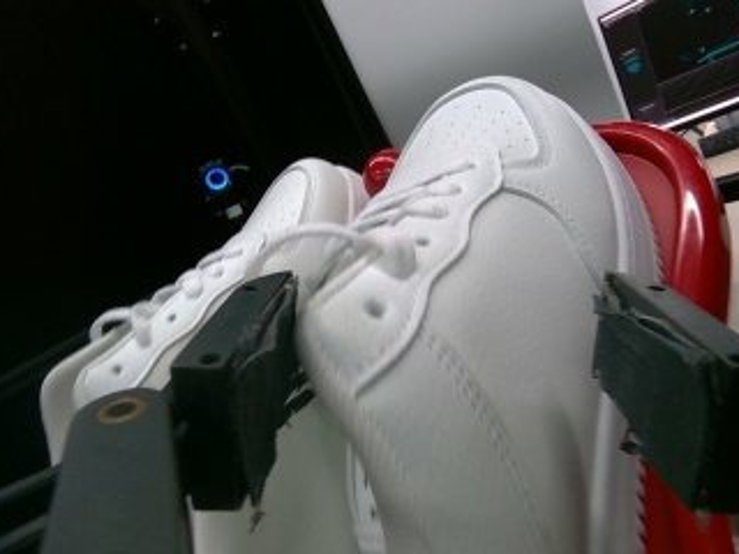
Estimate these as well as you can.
Operator: distance from camera to point 520,289?
Robot: about 115 mm
Operator: Given point 347,322 and point 130,453, return the one closer to the camera.
Robot: point 130,453
Operator: Estimate the real-world distance between point 437,328 and point 682,54.
Robot: about 1486 mm
Operator: is point 437,328 nearer to camera compared to point 705,414
Reply YES or NO.
Robot: NO
Operator: which is deeper point 677,335 or point 682,54
Robot: point 682,54
Operator: How distant is point 130,453 from point 705,414?
Robot: about 78 mm
